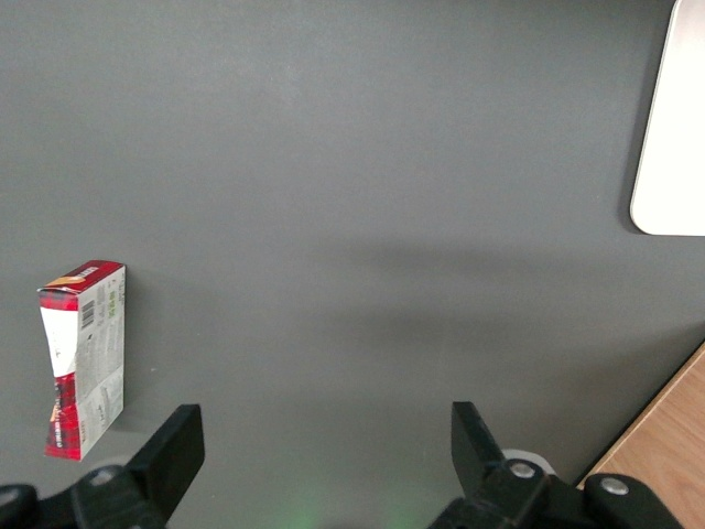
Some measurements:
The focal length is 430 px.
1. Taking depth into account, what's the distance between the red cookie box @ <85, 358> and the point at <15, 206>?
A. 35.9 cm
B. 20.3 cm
B.
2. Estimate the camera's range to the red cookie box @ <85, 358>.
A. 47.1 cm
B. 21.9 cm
A.
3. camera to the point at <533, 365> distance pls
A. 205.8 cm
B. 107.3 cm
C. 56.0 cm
C.
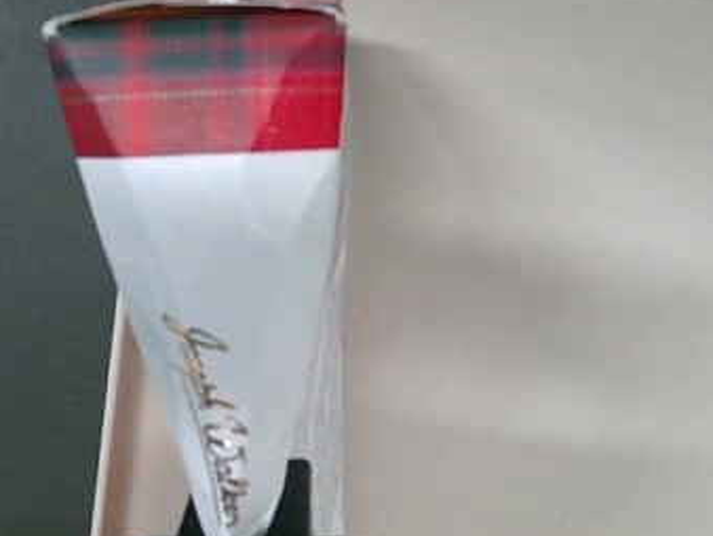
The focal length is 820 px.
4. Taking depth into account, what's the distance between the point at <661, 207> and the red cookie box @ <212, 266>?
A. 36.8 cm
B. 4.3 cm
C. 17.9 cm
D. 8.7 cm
C.
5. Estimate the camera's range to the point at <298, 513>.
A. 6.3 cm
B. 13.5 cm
B.
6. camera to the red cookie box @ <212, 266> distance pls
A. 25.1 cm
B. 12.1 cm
B.
